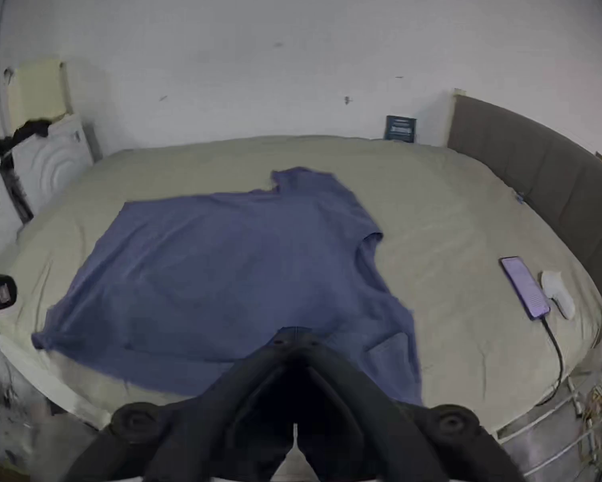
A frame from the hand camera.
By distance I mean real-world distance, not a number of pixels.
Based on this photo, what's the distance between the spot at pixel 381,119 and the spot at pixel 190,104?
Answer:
Approx. 101.0 centimetres
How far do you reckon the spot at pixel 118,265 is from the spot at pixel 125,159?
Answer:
Approx. 87.1 centimetres
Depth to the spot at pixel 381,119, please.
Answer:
Approx. 103.5 centimetres
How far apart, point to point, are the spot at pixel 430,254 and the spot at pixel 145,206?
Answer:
Approx. 70.2 centimetres
